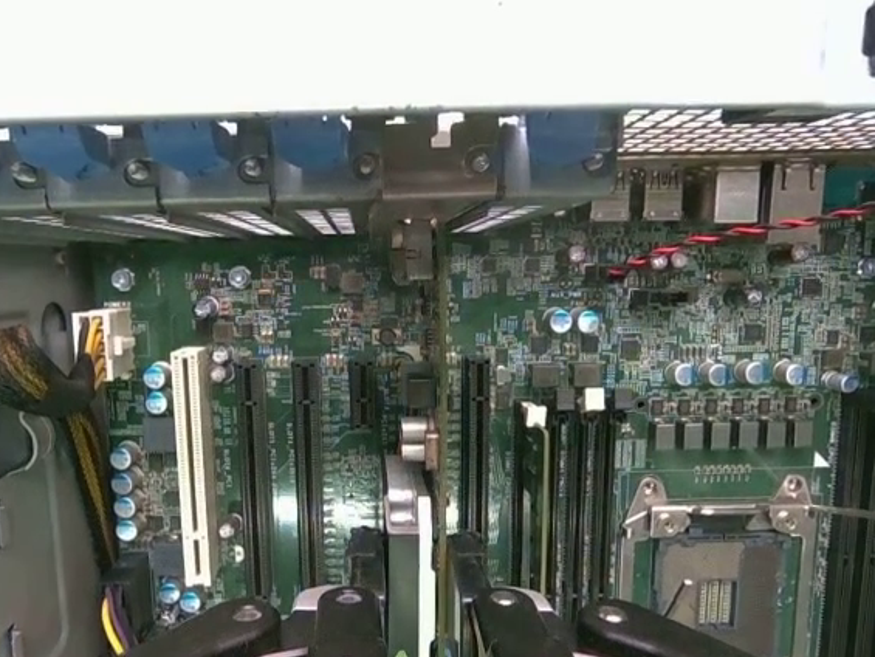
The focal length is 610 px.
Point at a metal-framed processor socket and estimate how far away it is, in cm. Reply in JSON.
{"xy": [722, 557], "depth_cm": 23.4}
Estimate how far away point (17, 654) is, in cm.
18.0
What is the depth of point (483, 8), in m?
0.067
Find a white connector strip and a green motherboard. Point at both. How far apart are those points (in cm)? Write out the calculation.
White connector strip: at (194, 465), depth ≈ 21.8 cm
Green motherboard: at (332, 307), depth ≈ 22.2 cm
Gap in the image plane ≈ 7.5 cm
Depth gap = 22.2 - 21.8 = 0.4 cm
Straight-line distance = √(gap in the image plane² + depth gap²) = √(7.5² + 0.4²) = 7.5 cm
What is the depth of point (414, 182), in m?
0.111
